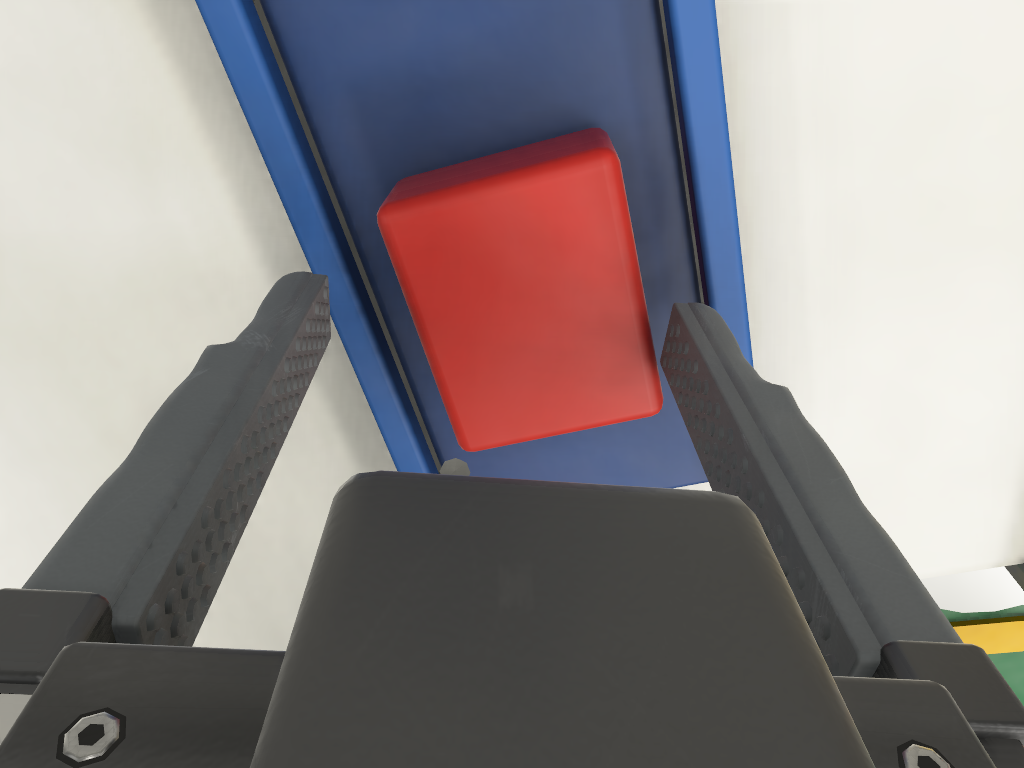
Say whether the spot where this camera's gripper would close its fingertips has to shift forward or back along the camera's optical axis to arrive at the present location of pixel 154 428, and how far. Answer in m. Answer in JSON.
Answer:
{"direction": "back", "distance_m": 0.064}

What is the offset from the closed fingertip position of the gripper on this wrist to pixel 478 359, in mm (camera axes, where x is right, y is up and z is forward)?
(-6, -9, 4)

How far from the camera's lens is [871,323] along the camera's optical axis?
8.13 inches

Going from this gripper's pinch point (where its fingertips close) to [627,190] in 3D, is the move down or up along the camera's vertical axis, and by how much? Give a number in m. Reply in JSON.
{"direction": "up", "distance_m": 0.034}

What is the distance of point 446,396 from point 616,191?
0.215ft

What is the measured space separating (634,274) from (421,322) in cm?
5.2

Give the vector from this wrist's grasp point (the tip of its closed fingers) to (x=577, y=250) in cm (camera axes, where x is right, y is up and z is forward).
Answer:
(1.8, 1.5, -1.1)

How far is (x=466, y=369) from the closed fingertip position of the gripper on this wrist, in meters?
0.02

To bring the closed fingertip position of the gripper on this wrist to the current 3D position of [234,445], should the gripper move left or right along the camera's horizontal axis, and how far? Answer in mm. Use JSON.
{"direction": "left", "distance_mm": 39}

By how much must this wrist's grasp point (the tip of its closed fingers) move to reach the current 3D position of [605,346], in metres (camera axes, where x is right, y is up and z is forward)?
(0.025, -0.006, 0.001)

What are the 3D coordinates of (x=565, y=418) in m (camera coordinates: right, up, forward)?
(0.014, -0.009, 0.179)

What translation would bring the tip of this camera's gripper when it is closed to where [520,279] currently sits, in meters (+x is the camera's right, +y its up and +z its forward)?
(0.005, 0.009, -0.007)

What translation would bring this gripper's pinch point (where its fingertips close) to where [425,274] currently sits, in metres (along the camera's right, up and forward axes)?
(-0.017, 0.010, -0.007)

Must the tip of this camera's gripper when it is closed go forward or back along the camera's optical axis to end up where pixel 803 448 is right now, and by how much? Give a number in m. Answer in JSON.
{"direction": "back", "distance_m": 0.053}

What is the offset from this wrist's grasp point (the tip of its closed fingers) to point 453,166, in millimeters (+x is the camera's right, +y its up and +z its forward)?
(-12, 38, 4)

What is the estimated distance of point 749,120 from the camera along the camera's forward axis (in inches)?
7.06

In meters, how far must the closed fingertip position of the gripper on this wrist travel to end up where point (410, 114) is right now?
0.06

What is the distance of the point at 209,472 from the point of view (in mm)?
97

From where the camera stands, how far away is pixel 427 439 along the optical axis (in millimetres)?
233

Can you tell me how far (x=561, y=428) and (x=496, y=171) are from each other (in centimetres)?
6.7
